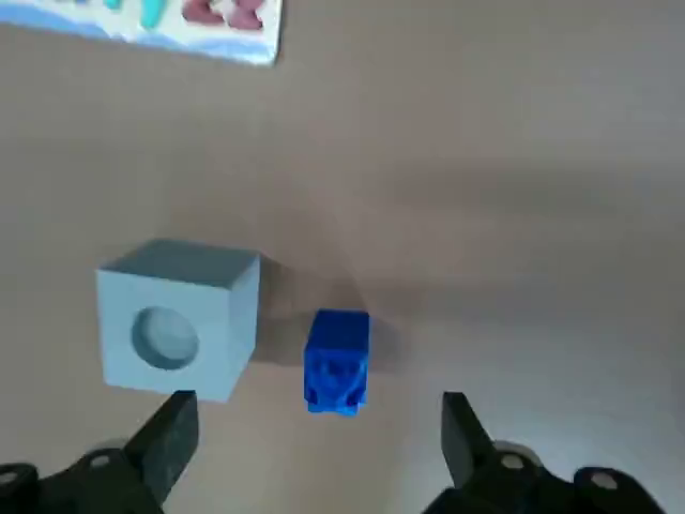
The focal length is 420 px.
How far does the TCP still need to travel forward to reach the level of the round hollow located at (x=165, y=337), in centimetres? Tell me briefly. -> 13.8 centimetres ahead.
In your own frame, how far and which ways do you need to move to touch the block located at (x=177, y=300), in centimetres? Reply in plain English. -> To get to the block located at (x=177, y=300): 10.5 centimetres to the left, 1.0 centimetres up and 12.0 centimetres forward.
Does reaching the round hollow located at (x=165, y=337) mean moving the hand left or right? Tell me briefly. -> Left.
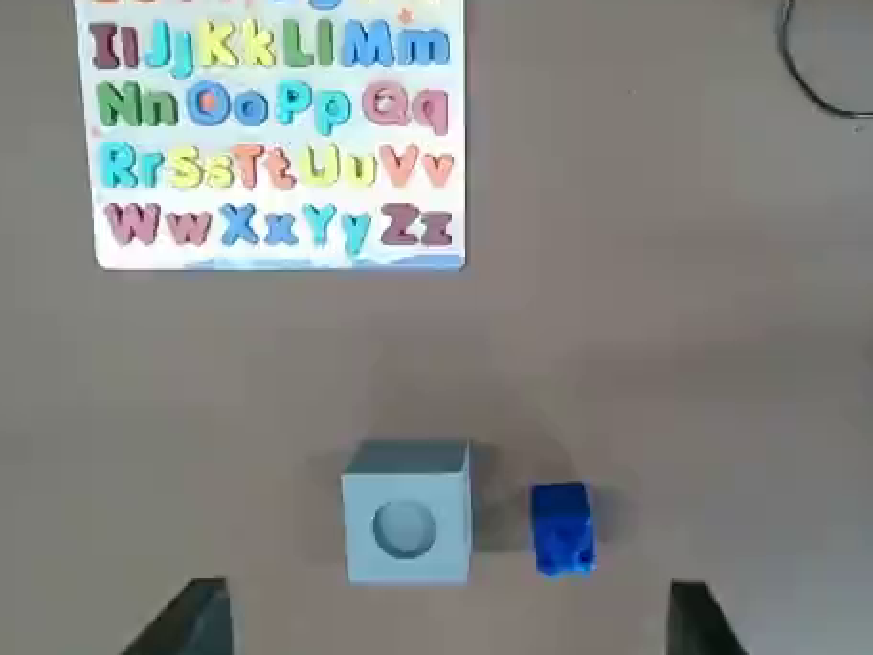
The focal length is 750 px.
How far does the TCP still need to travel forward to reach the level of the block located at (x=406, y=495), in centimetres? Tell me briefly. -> 38.8 centimetres ahead.
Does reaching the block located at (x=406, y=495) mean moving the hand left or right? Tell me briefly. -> Left.
